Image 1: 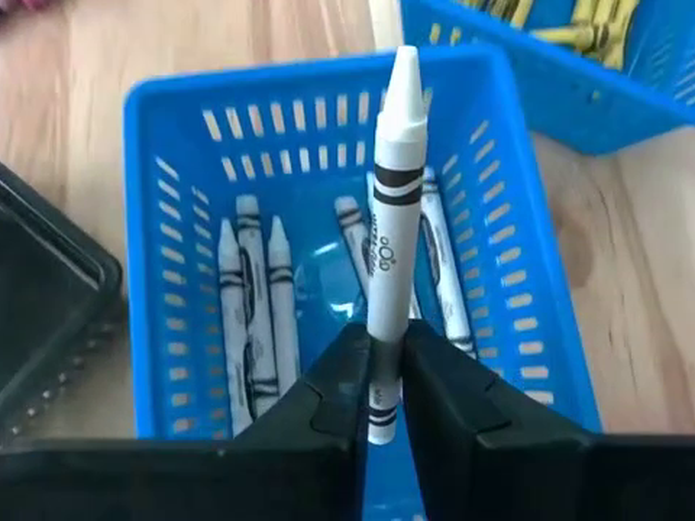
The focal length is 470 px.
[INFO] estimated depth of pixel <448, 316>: 0.174 meters
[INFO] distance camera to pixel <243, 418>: 0.160 meters
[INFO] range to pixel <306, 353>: 0.173 meters
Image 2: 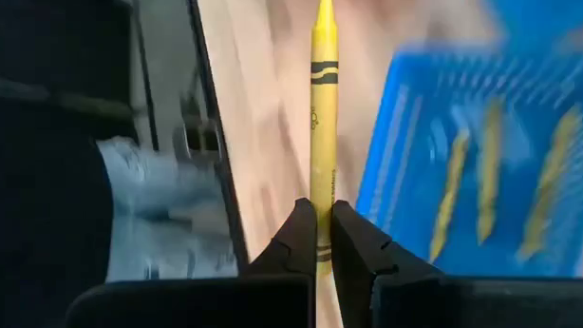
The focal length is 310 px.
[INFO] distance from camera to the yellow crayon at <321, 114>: 0.095 meters
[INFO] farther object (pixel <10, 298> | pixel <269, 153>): Pixel <10, 298>
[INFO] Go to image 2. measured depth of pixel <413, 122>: 0.227 meters
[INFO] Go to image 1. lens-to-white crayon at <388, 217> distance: 0.079 meters
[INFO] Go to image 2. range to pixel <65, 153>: 0.638 meters
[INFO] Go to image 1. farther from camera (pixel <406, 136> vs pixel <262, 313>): Pixel <262, 313>
